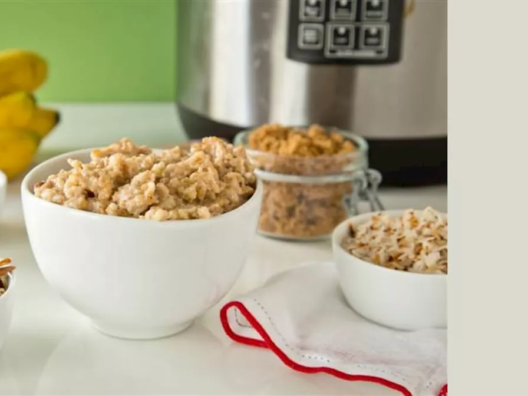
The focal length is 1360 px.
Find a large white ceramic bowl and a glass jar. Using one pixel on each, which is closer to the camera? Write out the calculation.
Large white ceramic bowl: pixel (137, 260), depth ≈ 76.0 cm
Glass jar: pixel (312, 189), depth ≈ 96.6 cm
Comparison: 76.0 < 96.6
Closer to the camera: large white ceramic bowl
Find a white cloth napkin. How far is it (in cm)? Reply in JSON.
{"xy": [334, 333], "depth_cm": 80.8}
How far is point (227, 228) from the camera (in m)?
0.770
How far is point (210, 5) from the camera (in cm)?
105.3
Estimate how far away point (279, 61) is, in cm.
103.2
